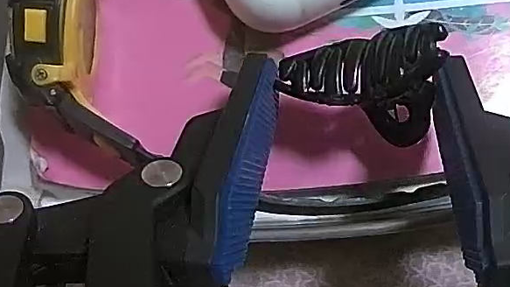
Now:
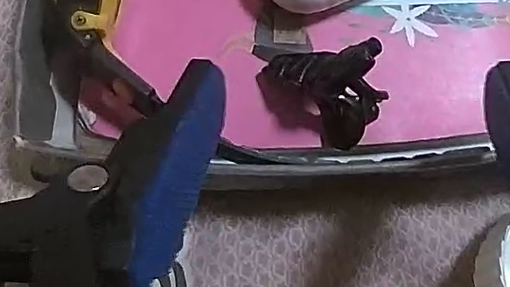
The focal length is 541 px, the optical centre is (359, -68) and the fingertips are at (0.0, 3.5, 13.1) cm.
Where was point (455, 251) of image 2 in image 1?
out of view
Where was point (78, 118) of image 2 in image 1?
[32, 166]
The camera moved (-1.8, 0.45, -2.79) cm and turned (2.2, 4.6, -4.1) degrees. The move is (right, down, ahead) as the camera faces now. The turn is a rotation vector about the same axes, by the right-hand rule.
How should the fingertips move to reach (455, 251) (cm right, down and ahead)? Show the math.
In image 1: out of view, so can't triangulate
Estimated depth: about 14.0 cm
Right of the camera: about 2.9 cm
Down from the camera: about 9.6 cm
Offset = (right, down, depth) - fingertips = (2.9, 9.6, 14.0) - (0.0, 3.5, 13.1) = (2.9, 6.1, 0.9) cm
Is that point where the fingertips would close? no
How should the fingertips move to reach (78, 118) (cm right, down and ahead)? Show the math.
In image 1: (32, 166)
Lens distortion: too large to triangulate
Estimated depth: about 12.8 cm
Right of the camera: about -7.7 cm
Down from the camera: about 5.1 cm
Offset = (right, down, depth) - fingertips = (-7.7, 5.1, 12.8) - (0.0, 3.5, 13.1) = (-7.7, 1.6, -0.3) cm
Is that point where the fingertips would close? no
